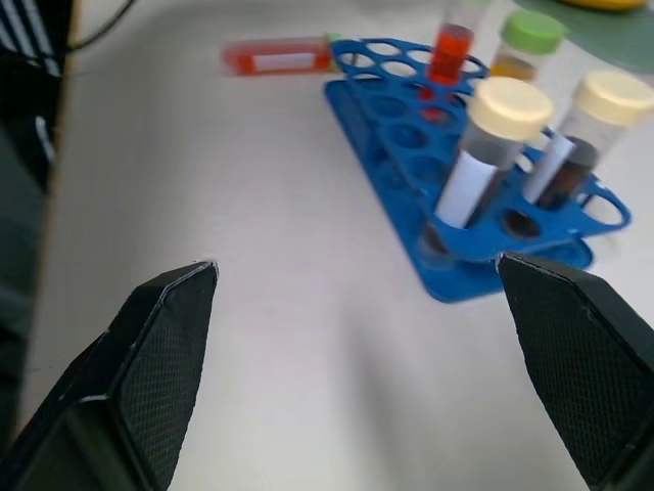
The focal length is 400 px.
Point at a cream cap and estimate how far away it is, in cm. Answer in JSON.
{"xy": [507, 107], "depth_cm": 17.0}
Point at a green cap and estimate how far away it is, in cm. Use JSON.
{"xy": [534, 33], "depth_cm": 22.8}
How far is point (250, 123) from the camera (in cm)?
33.6
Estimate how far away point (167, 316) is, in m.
0.071
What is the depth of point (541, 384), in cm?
8.1
